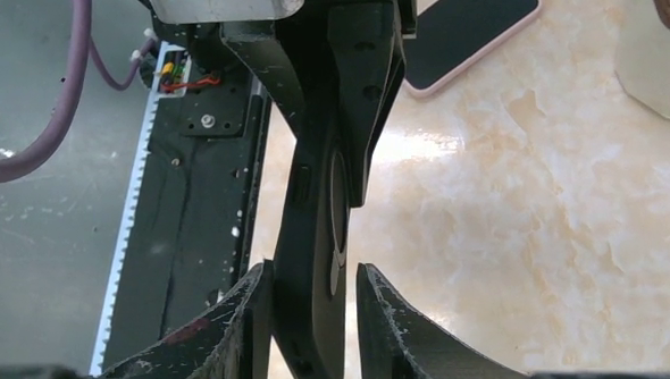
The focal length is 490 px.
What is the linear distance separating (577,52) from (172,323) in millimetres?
448

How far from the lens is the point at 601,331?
1.229 feet

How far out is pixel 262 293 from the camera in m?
0.114

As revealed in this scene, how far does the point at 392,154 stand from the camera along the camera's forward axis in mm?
460

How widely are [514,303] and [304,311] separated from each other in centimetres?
28.6

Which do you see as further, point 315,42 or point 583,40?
point 583,40

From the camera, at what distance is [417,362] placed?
0.077 meters

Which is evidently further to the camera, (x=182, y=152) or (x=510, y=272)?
(x=182, y=152)

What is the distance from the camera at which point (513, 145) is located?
438 mm

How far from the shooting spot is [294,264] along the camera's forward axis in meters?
0.165

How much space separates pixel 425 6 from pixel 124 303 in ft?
1.366

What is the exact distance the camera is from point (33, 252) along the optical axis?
50.1 cm

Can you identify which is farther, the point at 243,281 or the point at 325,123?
the point at 325,123

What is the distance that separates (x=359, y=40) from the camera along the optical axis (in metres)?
0.174

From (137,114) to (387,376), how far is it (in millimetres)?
519

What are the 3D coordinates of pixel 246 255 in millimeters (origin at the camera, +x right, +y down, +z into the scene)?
(-83, 62, 459)

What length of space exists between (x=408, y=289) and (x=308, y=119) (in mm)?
250

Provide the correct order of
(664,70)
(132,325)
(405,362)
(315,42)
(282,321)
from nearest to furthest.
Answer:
(405,362), (282,321), (315,42), (664,70), (132,325)

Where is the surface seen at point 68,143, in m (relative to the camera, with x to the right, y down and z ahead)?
(-0.295, -0.051, 0.539)

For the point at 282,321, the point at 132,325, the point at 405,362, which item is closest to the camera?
the point at 405,362

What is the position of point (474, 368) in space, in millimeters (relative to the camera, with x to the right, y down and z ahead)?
(21, 27, 74)

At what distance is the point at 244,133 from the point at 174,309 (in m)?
0.184

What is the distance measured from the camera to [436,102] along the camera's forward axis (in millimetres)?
468
